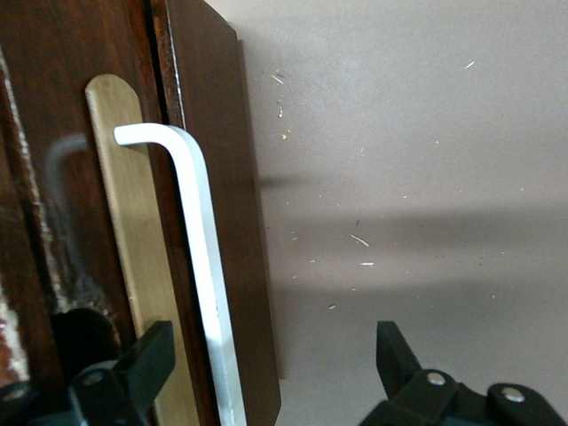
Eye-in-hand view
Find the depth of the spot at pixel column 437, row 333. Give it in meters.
~0.286 m
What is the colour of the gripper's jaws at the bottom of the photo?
Black
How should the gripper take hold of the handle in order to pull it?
Close the jaws around its long bar
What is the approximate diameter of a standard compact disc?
12 centimetres
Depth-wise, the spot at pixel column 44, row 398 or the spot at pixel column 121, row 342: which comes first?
The spot at pixel column 44, row 398
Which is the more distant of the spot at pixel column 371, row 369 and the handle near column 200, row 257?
The spot at pixel column 371, row 369
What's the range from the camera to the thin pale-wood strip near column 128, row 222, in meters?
~0.141 m
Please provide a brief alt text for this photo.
Robot gripper approaching a door handle
